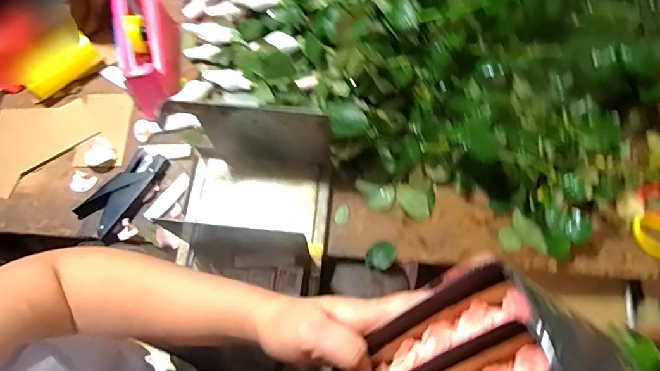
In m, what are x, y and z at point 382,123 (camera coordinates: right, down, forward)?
(0.077, -0.091, 0.613)

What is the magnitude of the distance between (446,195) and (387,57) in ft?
0.789

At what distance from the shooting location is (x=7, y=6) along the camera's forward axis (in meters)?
0.697

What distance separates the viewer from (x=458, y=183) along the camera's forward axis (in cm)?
67.6

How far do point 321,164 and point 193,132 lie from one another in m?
0.226

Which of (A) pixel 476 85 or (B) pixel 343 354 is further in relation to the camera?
(A) pixel 476 85

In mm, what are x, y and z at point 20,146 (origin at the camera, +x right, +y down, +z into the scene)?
(-547, -69, 751)

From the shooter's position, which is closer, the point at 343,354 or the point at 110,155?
the point at 343,354

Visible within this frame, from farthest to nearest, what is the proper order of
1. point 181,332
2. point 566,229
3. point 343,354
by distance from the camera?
point 566,229
point 181,332
point 343,354

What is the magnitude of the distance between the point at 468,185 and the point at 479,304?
42.6 centimetres

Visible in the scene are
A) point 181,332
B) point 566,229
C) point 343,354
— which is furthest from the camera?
point 566,229

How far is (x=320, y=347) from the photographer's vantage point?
27.6 centimetres

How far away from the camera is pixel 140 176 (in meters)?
0.661

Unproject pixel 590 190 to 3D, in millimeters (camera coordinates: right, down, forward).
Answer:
(391, 7, 626)

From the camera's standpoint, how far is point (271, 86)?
2.297ft

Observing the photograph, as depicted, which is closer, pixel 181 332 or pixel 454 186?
pixel 181 332

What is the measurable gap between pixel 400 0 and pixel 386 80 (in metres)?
0.117

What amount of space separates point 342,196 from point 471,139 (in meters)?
0.215

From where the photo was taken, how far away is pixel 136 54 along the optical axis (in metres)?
0.699

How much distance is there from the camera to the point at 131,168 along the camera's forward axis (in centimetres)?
66.8

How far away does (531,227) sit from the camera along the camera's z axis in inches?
25.24

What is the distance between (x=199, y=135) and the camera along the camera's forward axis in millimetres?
704

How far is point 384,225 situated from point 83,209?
1.527 ft
